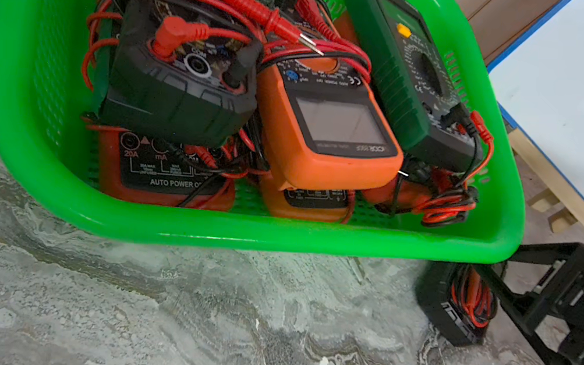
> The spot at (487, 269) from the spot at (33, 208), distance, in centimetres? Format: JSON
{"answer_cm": 33.9}
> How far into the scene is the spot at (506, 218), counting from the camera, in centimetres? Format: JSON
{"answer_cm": 32.1}
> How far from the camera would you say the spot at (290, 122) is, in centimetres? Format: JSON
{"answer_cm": 22.6}
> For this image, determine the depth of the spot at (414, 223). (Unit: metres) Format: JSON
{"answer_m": 0.338}
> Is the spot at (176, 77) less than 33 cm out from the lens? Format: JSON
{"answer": true}
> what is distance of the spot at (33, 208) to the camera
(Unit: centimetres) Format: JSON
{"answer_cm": 22.3}
